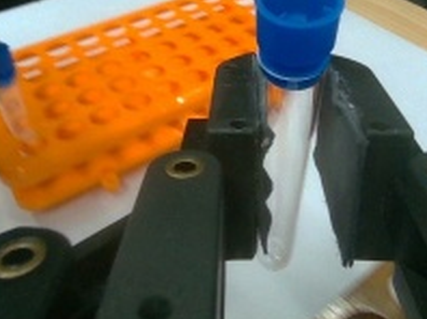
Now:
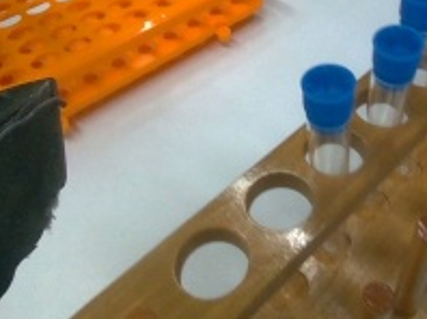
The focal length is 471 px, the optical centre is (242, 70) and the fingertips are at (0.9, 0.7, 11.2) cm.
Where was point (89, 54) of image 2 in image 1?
[147, 115]
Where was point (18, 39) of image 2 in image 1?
[76, 87]
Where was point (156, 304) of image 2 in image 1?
out of view
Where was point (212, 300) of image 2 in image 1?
out of view
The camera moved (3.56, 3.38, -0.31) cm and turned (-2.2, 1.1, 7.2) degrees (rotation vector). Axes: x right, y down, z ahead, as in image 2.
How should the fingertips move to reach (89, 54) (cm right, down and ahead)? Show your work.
In image 1: (147, 115)
Lens distortion: small
With the camera's turn undone = (147, 115) rotated by (2.2, -1.1, -7.2) degrees = (143, 109)
Parallax in y = 109 - 54 = 55 px
Pixels from centre = 109 - 70 = 39 px
Depth = (focal length * move down - pixels from centre * move ahead) / parallax = (471 * 3.38 - 39 * (-0.31)) / 55 = (1591.98 - (-12.09)) / 55 = 1604.07 / 55 = 29.2 cm
Right of the camera = (x - centre x) * depth / focal length = (89 - 242) * 29.2 / 471 = -9.5 cm
Down from the camera = (y - centre y) * depth / focal length = (54 - 70) * 29.2 / 471 = -1.0 cm
Offset = (right, down, depth) - fingertips = (-9.5, -1.0, 29.2) - (0.9, 0.7, 11.2) = (-10.4, -1.7, 18.0) cm
Between the fingers? no
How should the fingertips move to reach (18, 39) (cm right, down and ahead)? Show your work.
In image 1: (76, 87)
Lens distortion: small
With the camera's turn undone = (76, 87) rotated by (2.2, -1.1, -7.2) degrees = (68, 90)
Parallax in y = 90 - 39 = 51 px
Pixels from centre = 90 - 70 = 20 px
Depth = (focal length * move down - pixels from centre * move ahead) / parallax = (471 * 3.38 - 20 * (-0.31)) / 51 = (1591.98 - (-6.2)) / 51 = 1598.18 / 51 = 31.3 cm
Right of the camera ~ -15.1 cm
Down from the camera ~ -2.1 cm
Offset = (right, down, depth) - fingertips = (-15.1, -2.1, 31.3) - (0.9, 0.7, 11.2) = (-16.0, -2.8, 20.1) cm
Between the fingers? no
